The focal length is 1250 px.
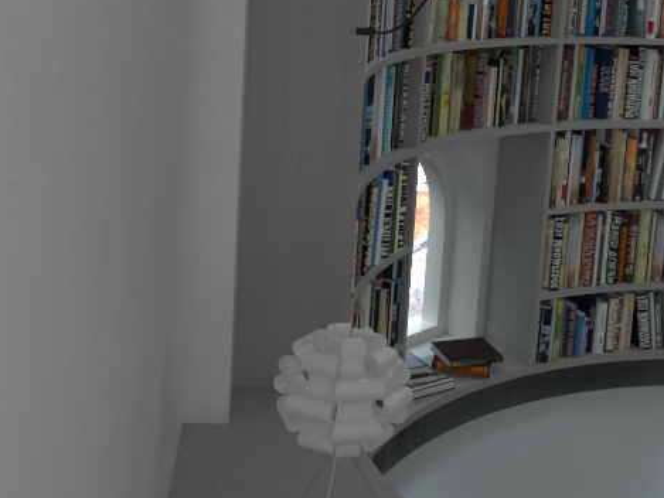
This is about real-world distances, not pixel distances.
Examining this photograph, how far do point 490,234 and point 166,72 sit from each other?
3.35 meters

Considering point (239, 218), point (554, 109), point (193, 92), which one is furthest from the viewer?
point (554, 109)

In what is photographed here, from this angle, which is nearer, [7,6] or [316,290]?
[7,6]

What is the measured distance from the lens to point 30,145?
1.25 metres

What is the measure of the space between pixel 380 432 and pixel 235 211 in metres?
0.90

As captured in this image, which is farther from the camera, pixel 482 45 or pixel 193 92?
pixel 482 45

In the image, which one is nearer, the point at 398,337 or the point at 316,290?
the point at 316,290

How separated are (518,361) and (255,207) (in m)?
2.25

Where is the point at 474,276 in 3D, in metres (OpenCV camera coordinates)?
(0.66, 0.13, 5.82)

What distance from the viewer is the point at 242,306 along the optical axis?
3.91m

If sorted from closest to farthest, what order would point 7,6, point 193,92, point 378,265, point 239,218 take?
point 7,6
point 193,92
point 239,218
point 378,265

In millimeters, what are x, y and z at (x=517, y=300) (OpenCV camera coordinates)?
(836, 235, 5657)

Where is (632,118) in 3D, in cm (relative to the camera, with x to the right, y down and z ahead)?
(136, -59, 557)

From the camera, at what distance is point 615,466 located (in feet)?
16.7

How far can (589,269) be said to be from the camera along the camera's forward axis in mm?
5668

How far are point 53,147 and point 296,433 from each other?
2393 mm

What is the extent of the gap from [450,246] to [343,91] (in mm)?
2267

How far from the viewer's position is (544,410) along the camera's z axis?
561 centimetres

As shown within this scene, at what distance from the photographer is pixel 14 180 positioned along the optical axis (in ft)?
3.90

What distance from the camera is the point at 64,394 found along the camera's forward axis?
1.55 m

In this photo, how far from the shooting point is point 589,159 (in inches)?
217

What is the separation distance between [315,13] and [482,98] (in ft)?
5.27

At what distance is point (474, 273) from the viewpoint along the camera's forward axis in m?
5.81
